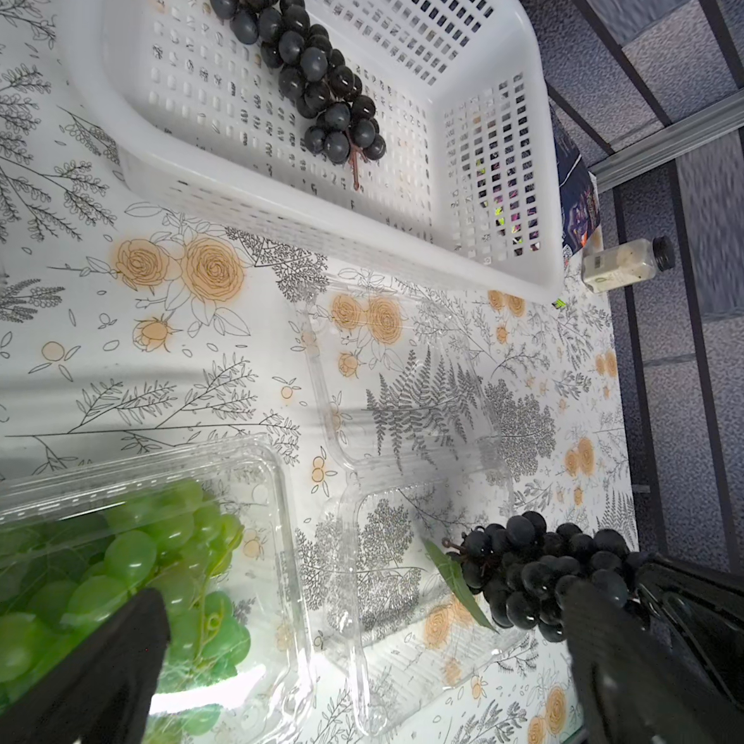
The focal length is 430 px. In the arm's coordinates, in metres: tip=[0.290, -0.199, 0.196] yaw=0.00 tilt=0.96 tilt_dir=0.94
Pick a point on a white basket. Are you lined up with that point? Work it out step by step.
White basket: pixel (178, 91)
Where the gripper would land, going straight down: (180, 544)
Offset right in the picture ≈ -0.012 m
Offset up in the picture ≈ 0.250 m
Picture right, in the arm's axes = (cos(yaw), sin(yaw)) = (cos(0.00), sin(0.00)) = (1.000, 0.000)
Picture up, in the arm's axes = (-sin(yaw), cos(yaw)) = (0.000, 1.000)
Move = offset right × picture right + offset up × picture up = -0.012 × (1.000, 0.000) + 0.250 × (0.000, 1.000) = (-0.012, 0.250) m
New position = tip + move = (0.290, -0.199) + (-0.012, 0.250) = (0.278, 0.051) m
Length of the move = √((-0.012)² + 0.250²) = 0.250 m
Lined up (within 0.02 m)? 0.250 ≥ 0.02, so no
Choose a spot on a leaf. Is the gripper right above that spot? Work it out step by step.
Leaf: pixel (436, 552)
Where the gripper would land, going straight down: (180, 544)
Offset right in the picture ≈ 0.211 m
Offset up in the picture ≈ -0.028 m
Picture right, in the arm's axes = (cos(yaw), sin(yaw)) = (cos(0.00), sin(0.00)) = (1.000, 0.000)
Picture up, in the arm's axes = (-sin(yaw), cos(yaw)) = (0.000, 1.000)
Move = offset right × picture right + offset up × picture up = 0.211 × (1.000, 0.000) + (-0.028) × (0.000, 1.000) = (0.211, -0.028) m
New position = tip + move = (0.290, -0.199) + (0.211, -0.028) = (0.501, -0.227) m
Length of the move = √(0.211² + (-0.028)²) = 0.213 m
Lined up (within 0.02 m)? 0.213 ≥ 0.02, so no
